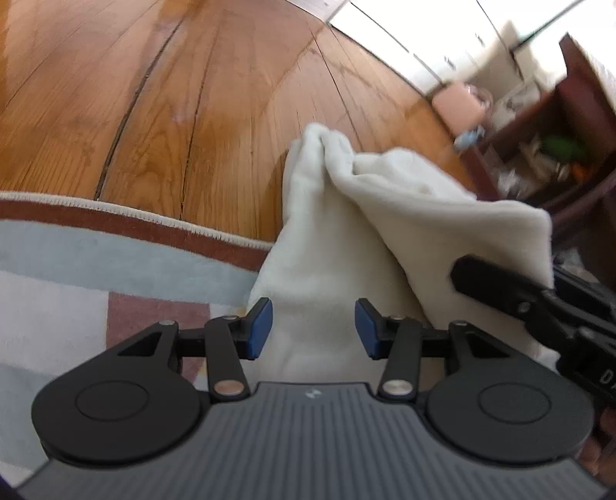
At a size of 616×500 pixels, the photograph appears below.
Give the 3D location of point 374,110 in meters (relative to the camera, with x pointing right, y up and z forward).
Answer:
(0.133, 0.295, 0.564)

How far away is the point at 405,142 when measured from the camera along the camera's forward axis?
589 millimetres

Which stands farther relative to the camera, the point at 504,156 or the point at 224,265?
the point at 504,156

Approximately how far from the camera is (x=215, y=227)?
20.4 cm

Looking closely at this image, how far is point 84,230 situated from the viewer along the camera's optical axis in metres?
0.138

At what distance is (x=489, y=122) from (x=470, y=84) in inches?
12.86

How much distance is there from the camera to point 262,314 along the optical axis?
0.120 meters

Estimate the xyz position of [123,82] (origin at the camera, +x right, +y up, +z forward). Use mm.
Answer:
(-185, 159, 199)

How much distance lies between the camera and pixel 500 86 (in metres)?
1.118

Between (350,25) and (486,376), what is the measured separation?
3.904ft

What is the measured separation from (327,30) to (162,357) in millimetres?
1031

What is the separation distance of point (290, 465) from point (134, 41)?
404 mm

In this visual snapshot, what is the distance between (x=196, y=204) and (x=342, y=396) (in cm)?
18.3

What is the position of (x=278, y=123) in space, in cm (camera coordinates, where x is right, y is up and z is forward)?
(-4.1, 14.5, 31.6)

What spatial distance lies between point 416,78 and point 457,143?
384 mm

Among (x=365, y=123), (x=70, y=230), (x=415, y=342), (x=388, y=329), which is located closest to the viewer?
(x=415, y=342)

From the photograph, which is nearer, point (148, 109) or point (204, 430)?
point (204, 430)

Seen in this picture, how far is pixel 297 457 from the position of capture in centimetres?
4.2

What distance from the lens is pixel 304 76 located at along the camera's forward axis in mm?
431

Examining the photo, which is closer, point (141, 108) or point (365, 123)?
point (141, 108)

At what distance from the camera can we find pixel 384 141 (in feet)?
1.656

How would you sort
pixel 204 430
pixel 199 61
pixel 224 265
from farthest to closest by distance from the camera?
1. pixel 199 61
2. pixel 224 265
3. pixel 204 430

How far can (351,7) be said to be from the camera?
77.8cm
